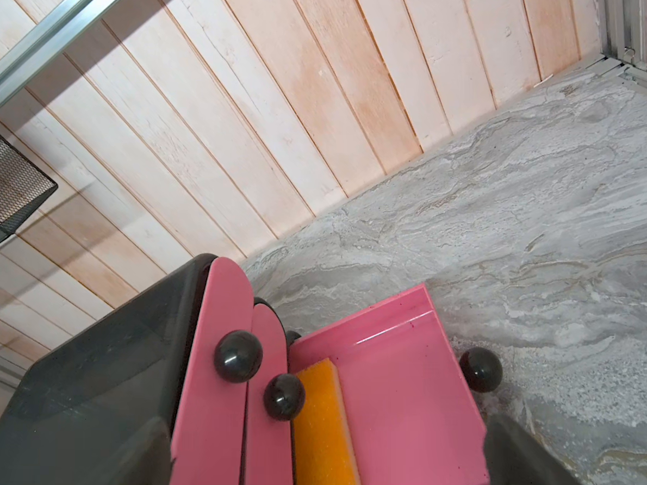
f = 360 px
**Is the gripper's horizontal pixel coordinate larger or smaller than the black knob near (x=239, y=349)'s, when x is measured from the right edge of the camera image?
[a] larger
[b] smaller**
b

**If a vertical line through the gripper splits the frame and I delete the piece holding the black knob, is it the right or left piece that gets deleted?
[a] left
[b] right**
a

